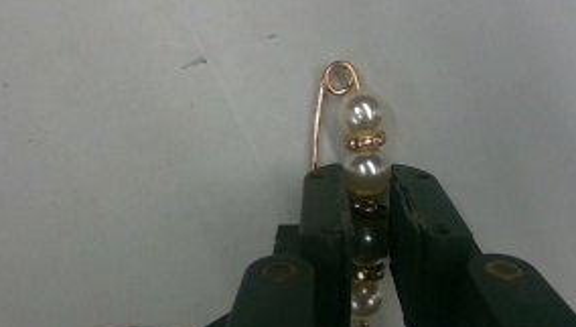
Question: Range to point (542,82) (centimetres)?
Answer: 10.5 centimetres

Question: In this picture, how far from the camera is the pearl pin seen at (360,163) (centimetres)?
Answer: 8.9 centimetres

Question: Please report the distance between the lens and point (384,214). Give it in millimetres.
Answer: 89 millimetres

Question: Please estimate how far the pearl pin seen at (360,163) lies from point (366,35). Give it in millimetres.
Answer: 34 millimetres

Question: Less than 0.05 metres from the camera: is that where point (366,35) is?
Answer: No

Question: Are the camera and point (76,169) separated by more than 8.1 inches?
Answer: No

